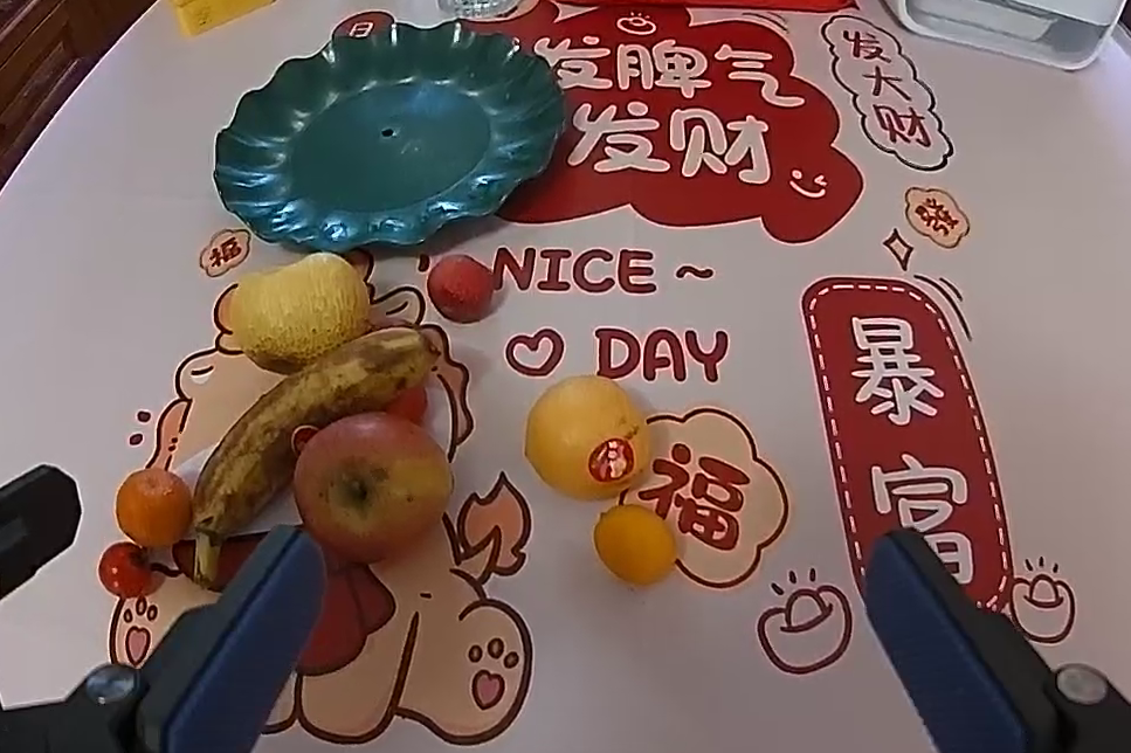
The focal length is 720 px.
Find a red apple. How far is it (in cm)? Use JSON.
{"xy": [373, 485], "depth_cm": 27.1}
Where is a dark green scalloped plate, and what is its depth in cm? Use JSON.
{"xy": [388, 143], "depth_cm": 46.1}
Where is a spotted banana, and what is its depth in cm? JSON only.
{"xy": [312, 419], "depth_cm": 30.1}
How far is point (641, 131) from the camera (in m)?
0.486
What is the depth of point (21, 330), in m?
0.373
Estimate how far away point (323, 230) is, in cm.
39.9
